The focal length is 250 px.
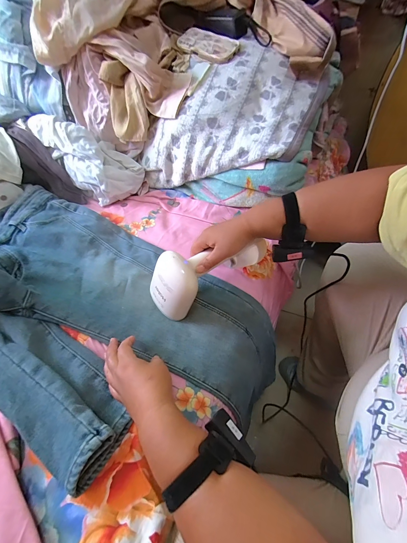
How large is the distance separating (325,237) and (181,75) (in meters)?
0.584

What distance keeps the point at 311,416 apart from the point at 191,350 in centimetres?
63.4

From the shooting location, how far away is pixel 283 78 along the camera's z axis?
2.103ft

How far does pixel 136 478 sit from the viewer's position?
32.9 centimetres

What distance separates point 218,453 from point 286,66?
850 mm

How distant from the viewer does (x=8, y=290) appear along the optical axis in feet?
1.485

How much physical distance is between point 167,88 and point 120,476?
2.710 feet

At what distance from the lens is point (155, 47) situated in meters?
0.706

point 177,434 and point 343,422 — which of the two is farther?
point 343,422

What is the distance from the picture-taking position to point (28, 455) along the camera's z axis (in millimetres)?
351

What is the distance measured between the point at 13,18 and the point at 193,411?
3.398 ft

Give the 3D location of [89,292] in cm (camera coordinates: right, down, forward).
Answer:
(-22.8, 4.2, 50.5)

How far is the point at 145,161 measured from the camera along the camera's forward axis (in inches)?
28.37

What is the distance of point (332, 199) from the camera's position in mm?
367

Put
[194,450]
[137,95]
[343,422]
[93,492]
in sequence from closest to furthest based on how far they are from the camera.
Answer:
[194,450] < [93,492] < [343,422] < [137,95]

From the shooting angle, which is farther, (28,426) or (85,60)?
(85,60)

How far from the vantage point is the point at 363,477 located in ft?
0.843

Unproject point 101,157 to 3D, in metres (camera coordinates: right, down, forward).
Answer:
(-0.272, -0.306, 0.675)

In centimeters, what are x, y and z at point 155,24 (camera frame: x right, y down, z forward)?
(-13.4, -69.3, 70.6)

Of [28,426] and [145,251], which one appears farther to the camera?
[145,251]

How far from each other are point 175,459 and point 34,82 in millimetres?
955

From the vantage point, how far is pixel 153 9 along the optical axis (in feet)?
2.309

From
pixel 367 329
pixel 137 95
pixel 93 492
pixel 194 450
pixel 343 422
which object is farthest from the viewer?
pixel 137 95
